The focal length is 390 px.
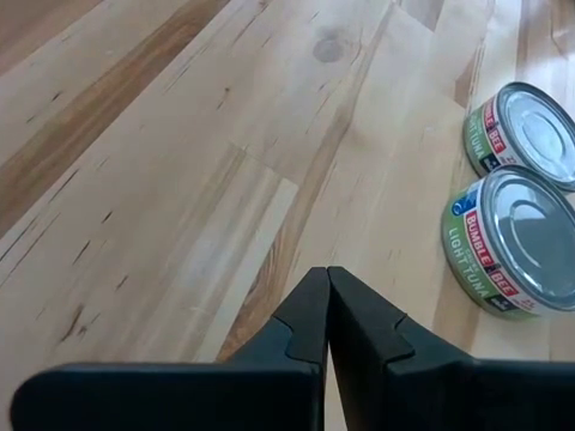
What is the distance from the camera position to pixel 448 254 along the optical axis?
0.714 feet

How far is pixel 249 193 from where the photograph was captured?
0.609 ft

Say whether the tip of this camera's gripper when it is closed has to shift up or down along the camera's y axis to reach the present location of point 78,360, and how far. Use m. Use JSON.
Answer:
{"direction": "down", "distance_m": 0.030}

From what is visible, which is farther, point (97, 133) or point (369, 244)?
point (369, 244)

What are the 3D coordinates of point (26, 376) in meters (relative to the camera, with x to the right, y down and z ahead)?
(-0.085, 0.052, 0.126)

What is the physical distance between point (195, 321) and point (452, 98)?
0.24 metres

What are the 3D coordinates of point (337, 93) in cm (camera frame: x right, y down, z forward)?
(3.1, -7.5, 23.8)

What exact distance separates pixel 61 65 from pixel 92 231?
0.264 ft

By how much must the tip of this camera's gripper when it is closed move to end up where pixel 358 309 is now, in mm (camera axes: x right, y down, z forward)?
(2, -1, -32)

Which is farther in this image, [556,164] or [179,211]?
[556,164]

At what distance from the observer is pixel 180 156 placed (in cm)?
17.9

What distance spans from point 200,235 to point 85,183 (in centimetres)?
5.0

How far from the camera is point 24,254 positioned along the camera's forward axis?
13.9 centimetres

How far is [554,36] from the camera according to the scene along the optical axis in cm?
42.1

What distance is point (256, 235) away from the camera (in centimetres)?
17.8

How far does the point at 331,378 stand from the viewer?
16.6 centimetres

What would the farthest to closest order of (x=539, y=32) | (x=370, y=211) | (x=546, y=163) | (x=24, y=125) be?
1. (x=539, y=32)
2. (x=546, y=163)
3. (x=370, y=211)
4. (x=24, y=125)

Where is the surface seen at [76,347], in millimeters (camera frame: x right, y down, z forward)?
(-73, 46, 134)

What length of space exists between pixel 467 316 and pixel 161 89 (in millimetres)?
199

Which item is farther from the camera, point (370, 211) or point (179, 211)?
point (370, 211)

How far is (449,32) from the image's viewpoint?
0.33 m

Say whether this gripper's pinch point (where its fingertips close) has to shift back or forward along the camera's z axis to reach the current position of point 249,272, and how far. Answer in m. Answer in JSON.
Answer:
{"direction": "forward", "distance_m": 0.061}

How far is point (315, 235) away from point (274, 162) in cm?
4.3

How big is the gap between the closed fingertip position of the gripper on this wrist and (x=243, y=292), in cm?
6.6

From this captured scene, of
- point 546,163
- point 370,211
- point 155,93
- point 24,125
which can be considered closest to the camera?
point 24,125

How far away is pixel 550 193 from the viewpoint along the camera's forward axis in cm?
23.1

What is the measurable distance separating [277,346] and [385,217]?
0.16 m
